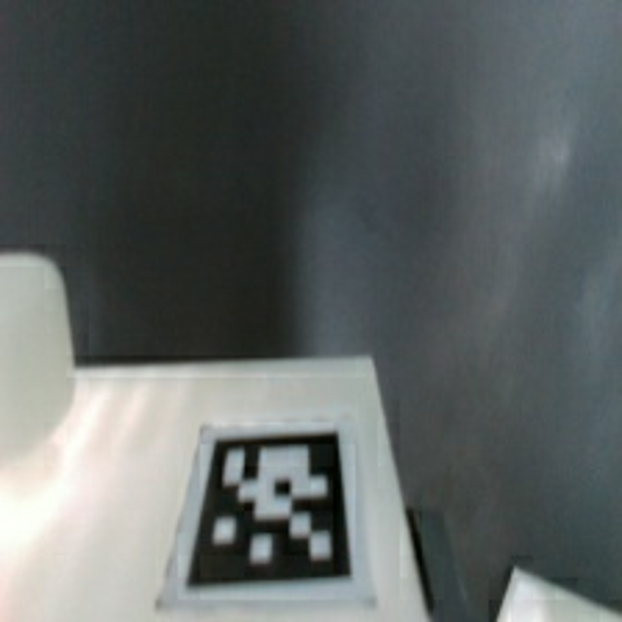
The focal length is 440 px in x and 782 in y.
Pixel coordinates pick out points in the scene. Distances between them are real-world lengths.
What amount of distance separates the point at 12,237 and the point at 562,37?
0.14 metres

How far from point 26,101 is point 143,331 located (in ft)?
0.13

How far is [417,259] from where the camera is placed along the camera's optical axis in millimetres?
119

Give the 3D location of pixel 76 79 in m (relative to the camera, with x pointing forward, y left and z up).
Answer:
(0.104, 0.057, 0.030)

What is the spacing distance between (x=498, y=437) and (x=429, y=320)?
1.24 inches

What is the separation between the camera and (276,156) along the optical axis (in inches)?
4.36

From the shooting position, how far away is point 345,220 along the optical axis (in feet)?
0.38

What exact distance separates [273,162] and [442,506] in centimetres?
7.8

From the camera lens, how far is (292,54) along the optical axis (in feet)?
0.35

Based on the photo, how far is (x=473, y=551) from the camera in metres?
0.14

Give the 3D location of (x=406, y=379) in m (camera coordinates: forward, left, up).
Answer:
(0.125, -0.026, -0.012)

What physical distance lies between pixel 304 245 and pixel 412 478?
0.173ft

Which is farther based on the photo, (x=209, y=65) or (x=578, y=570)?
(x=578, y=570)

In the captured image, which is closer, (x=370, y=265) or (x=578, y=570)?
(x=370, y=265)

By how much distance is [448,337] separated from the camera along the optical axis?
12.4cm

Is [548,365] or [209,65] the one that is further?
[548,365]

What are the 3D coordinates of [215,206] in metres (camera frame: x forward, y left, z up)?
(0.112, 0.026, 0.014)

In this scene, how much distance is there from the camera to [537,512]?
0.14m

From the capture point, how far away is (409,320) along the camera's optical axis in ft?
0.40

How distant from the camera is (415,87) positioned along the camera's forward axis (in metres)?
0.11
